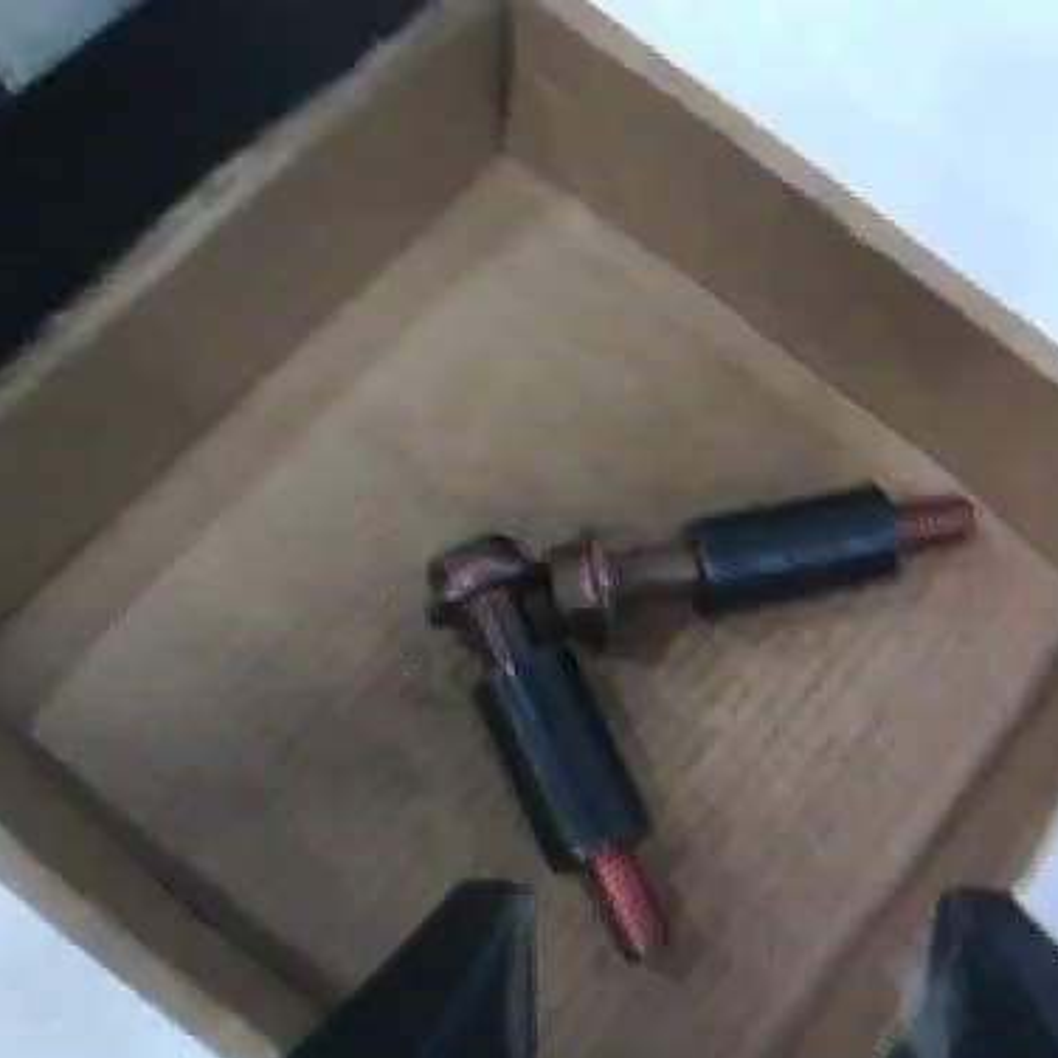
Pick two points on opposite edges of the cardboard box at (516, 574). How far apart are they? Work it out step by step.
Physical size ~ 15.8 cm
Edges: (189, 1025), (811, 170)
Size in pixels = sqrt((811 - 189)**2 + (1025 - 170)**2) = 1057 px
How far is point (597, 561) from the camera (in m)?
0.228
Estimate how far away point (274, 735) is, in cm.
23.1
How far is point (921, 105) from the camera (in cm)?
28.0
